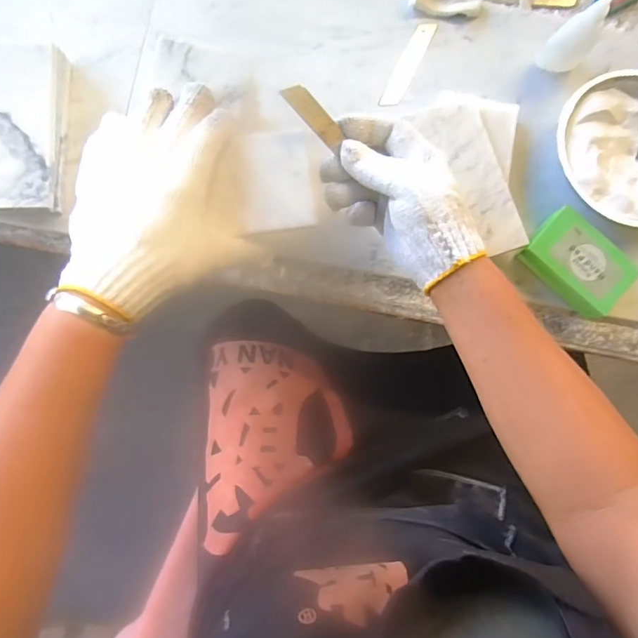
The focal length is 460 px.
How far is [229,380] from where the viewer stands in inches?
20.79

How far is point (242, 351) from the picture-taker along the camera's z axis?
21.15 inches

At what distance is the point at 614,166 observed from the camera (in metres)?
0.42

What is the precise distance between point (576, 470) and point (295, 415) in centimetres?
29.2

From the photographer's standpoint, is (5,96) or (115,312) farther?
(5,96)

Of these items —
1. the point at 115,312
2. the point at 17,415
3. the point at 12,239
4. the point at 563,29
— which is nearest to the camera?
the point at 17,415

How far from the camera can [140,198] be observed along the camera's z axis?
0.31 metres

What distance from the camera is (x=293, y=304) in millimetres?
613

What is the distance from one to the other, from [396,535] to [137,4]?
1.814 ft

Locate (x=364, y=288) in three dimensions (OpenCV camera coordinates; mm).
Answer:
(45, -30, 443)

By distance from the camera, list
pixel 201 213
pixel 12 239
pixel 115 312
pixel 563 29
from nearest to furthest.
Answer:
pixel 115 312 < pixel 201 213 < pixel 563 29 < pixel 12 239

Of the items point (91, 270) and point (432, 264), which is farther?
point (432, 264)

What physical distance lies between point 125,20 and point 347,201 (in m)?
0.31

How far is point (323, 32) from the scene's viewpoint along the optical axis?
18.13 inches

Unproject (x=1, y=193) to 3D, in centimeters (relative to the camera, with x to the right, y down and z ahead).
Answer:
(-27.2, -10.8, 40.5)

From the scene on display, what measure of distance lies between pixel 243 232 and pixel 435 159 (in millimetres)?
158

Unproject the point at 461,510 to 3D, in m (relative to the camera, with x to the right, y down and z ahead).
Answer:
(0.124, 0.166, 0.394)

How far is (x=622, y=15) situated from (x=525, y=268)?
30.9cm

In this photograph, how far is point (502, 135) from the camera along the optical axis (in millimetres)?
430

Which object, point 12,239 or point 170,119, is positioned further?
point 12,239

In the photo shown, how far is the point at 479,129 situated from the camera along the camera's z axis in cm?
42.0

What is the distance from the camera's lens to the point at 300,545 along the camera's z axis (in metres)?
0.38

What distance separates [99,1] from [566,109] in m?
0.47
